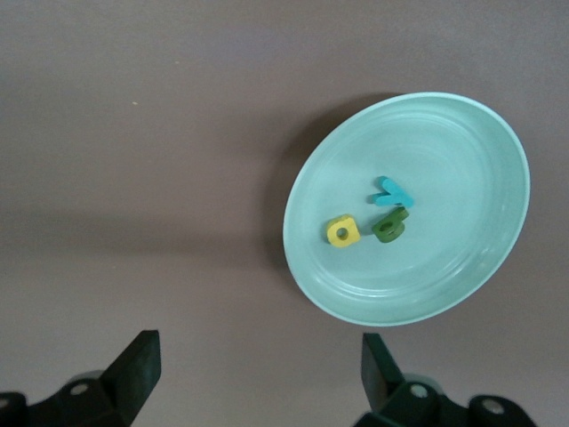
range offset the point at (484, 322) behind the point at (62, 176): 0.112 m
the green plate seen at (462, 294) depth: 0.306 m
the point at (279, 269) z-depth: 0.300 m
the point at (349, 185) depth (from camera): 0.272 m
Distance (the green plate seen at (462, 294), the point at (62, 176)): 0.339 m
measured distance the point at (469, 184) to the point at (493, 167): 0.022 m
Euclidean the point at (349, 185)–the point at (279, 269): 0.094 m
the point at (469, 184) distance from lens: 0.283 m
